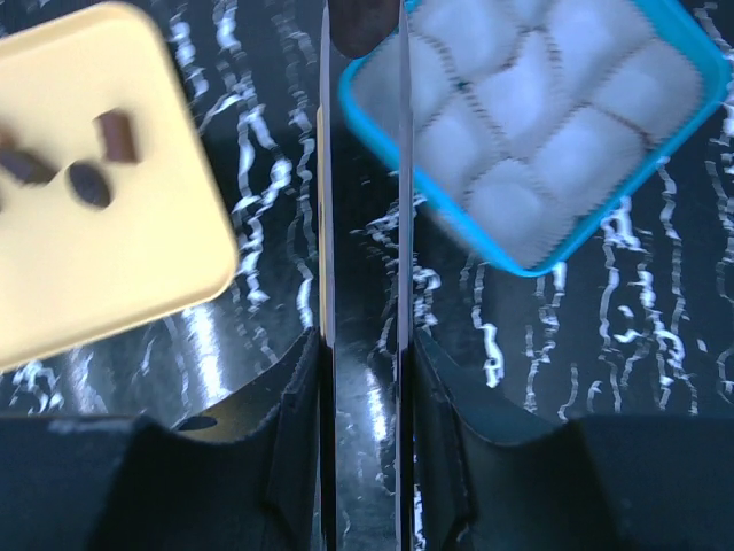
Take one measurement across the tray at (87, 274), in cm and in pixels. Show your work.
Real size: about 22.3 cm
Edge pixels: (25, 33), (125, 328)
Apparent size = sqrt((125 - 25)^2 + (328 - 33)^2) = 311 px
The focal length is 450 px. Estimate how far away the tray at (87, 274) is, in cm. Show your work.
Distance from the camera = focal length * real size / apparent size = 450 * 22.3 / 311 = 32.3 cm
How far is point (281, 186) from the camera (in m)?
0.339
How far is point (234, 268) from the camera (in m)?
0.336
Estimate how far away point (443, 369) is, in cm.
10.5
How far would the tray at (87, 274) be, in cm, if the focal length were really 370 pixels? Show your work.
Distance from the camera = focal length * real size / apparent size = 370 * 22.3 / 311 = 26.5 cm
